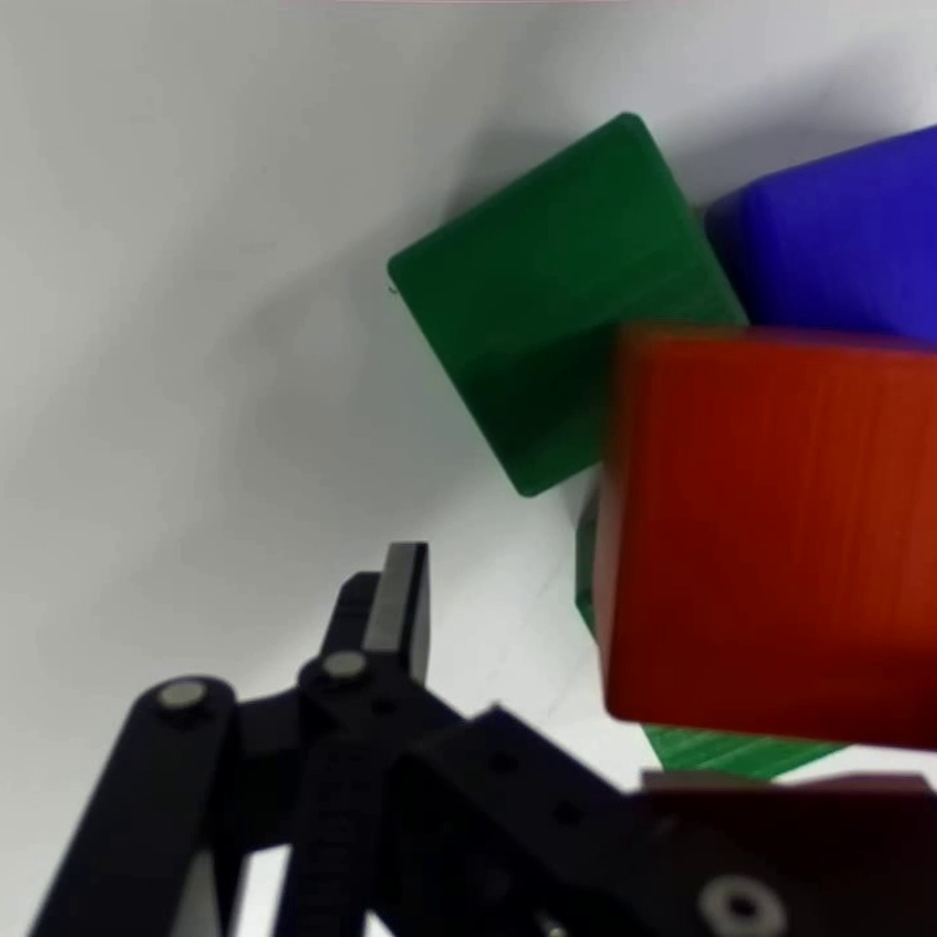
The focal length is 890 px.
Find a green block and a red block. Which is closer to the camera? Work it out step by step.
Green block: pixel (578, 255), depth ~ 15.0 cm
Red block: pixel (833, 463), depth ~ 10.5 cm
Depths: 10.5 < 15.0
Closer: red block
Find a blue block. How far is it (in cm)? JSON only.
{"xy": [890, 238], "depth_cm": 14.6}
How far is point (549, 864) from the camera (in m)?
0.078
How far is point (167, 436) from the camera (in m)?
0.217
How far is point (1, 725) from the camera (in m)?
0.239
